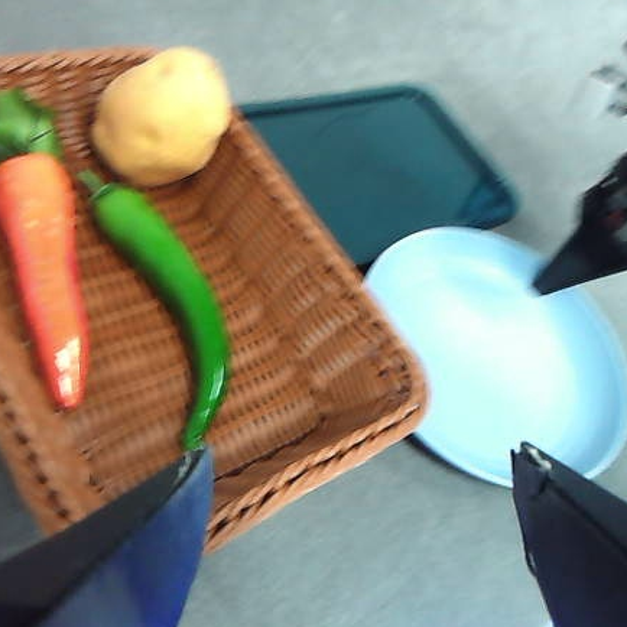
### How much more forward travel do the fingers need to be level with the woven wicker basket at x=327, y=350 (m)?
~0.236 m

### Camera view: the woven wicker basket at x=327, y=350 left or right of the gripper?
Left

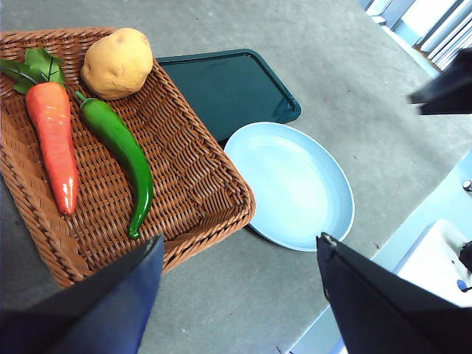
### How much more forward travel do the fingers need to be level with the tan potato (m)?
~0.263 m

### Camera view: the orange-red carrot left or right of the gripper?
Left

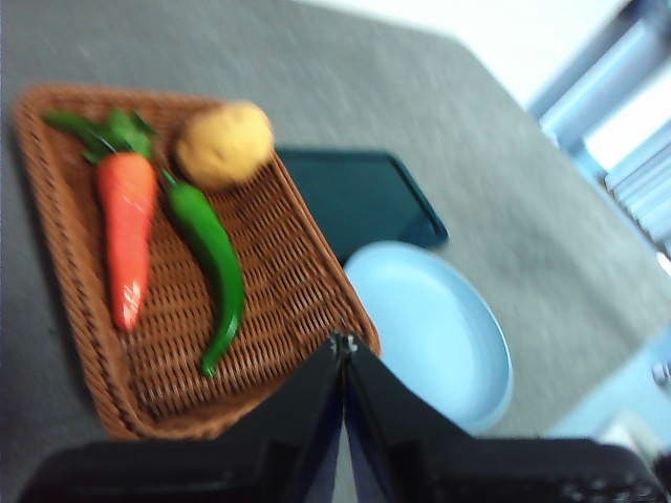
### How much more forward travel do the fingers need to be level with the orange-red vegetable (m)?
~0.211 m

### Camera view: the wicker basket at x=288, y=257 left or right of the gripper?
Left

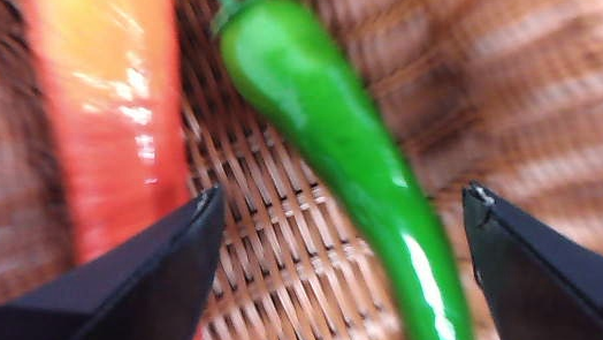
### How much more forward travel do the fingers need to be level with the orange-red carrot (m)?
~0.029 m

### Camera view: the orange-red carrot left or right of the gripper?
Left

